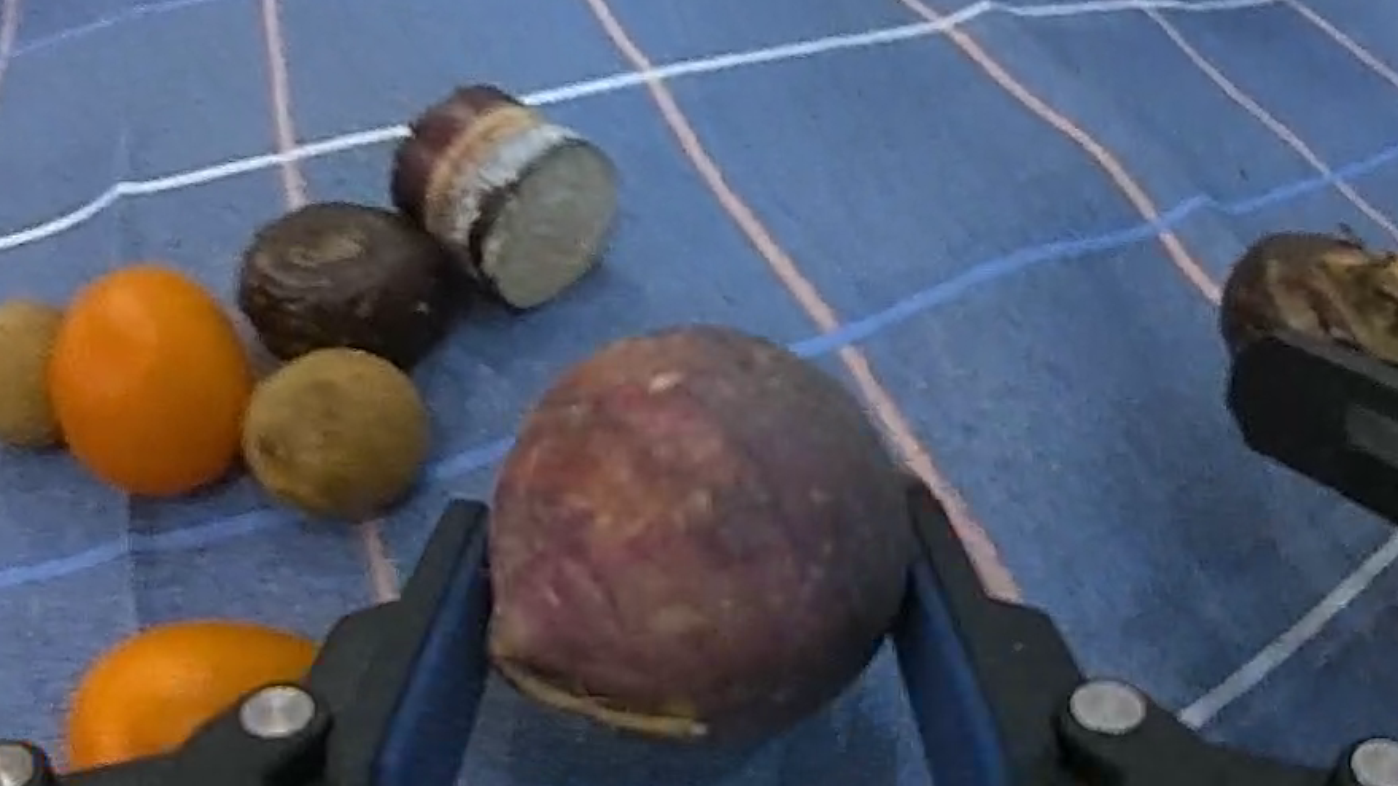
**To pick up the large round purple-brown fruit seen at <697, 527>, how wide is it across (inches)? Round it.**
Looks like 2 inches.

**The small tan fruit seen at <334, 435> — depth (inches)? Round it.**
Close to 5 inches.

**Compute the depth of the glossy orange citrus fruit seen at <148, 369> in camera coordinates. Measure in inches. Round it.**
Somewhere near 5 inches.

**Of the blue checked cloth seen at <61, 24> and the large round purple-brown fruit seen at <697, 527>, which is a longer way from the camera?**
The blue checked cloth, it's more distant.

